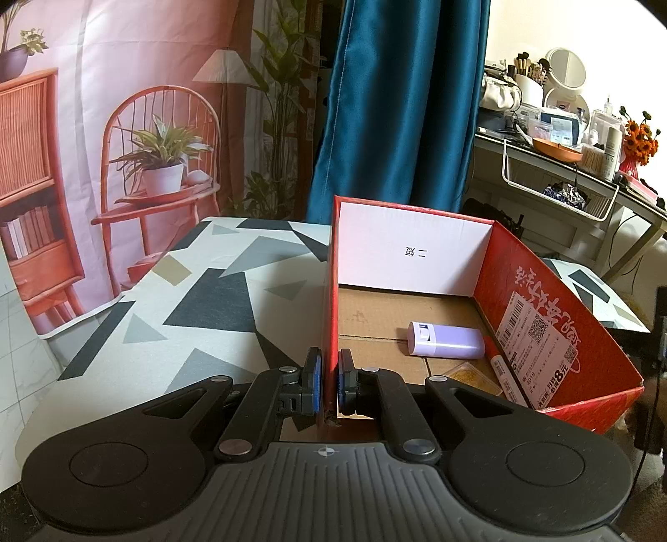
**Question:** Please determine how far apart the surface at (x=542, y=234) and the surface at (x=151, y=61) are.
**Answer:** around 151.7 cm

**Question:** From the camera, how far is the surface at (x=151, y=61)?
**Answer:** around 53.7 cm

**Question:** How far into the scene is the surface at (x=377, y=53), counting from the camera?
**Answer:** around 57.2 cm

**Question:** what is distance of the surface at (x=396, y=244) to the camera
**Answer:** around 35.6 cm

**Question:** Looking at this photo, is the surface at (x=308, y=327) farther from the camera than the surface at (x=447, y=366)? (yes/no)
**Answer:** yes

